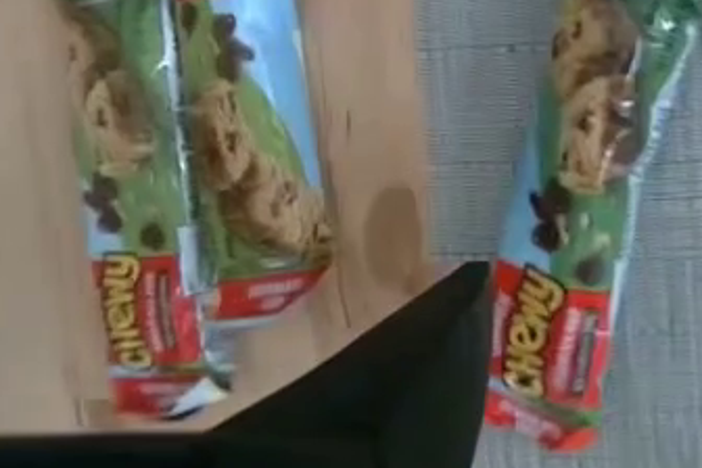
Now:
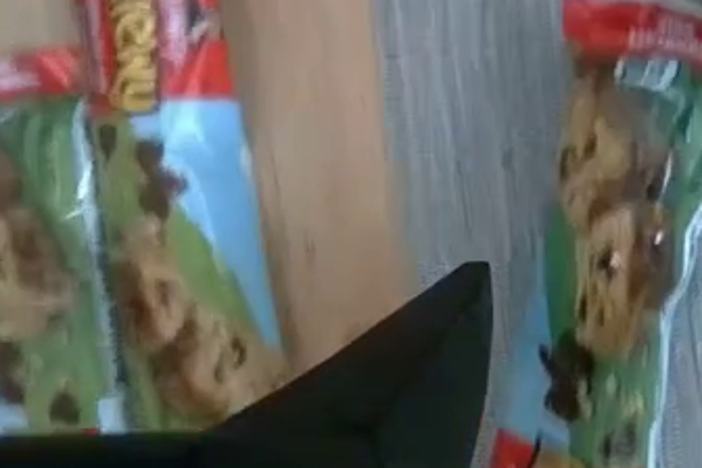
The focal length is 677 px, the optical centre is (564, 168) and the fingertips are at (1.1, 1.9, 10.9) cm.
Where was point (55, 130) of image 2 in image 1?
[147, 9]
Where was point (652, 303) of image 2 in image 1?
[621, 159]
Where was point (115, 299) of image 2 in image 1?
[192, 149]
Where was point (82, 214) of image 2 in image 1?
[167, 79]
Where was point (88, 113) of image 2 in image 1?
out of view
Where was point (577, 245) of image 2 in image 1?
[563, 109]
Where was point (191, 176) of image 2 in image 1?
[256, 48]
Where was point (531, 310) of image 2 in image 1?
[524, 163]
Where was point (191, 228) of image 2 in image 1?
[255, 91]
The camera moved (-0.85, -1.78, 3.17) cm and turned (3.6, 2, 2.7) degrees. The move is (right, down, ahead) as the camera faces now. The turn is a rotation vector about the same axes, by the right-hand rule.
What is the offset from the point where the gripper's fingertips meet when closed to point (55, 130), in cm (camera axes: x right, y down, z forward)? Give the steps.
Match in image 1: (147, 9)
Lens distortion: small
Without the rotation = (147, 9) rotated by (-3.6, -2, -2.7) degrees = (113, 71)
Parallax in y = 71 − 130 = -59 px
Pixels from centre = 71 − 168 = -97 px
Depth = (focal length × move down − pixels from centre × move ahead) ÷ parallax = (677 × (-1.78) − (-97) × 3.17) ÷ (-59) = (-1205.06 − (-307.49)) ÷ (-59) = -897.57 ÷ (-59) = 15.2 cm
Right of the camera ≈ -11.6 cm
Down from the camera ≈ -0.9 cm
Offset = (right, down, depth) − fingertips = (-11.6, -0.9, 15.2) − (1.1, 1.9, 10.9) = (-12.7, -2.8, 4.3) cm
Is that point where the fingertips would close? no
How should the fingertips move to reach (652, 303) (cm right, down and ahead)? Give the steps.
Match in image 1: (621, 159)
Lens distortion: small
Without the rotation = (621, 159) rotated by (-3.6, -2, -2.7) degrees = (598, 199)
Parallax in y = 199 − 303 = -104 px
Pixels from centre = 199 − 168 = 31 px
Depth = (focal length × move down − pixels from centre × move ahead) ÷ parallax = (677 × (-1.78) − 31 × 3.17) ÷ (-104) = (-1205.06 − 98.27) ÷ (-104) = -1303.33 ÷ (-104) = 12.5 cm
Right of the camera = (x − centre x) × depth ÷ focal length = (652 − 564) × 12.5 ÷ 677 = 1.6 cm
Down from the camera = (y − centre y) × depth ÷ focal length = (303 − 168) × 12.5 ÷ 677 = 2.5 cm
Offset = (right, down, depth) − fingertips = (1.6, 2.5, 12.5) − (1.1, 1.9, 10.9) = (0.5, 0.6, 1.6) cm
Is that point where the fingertips would close? maybe
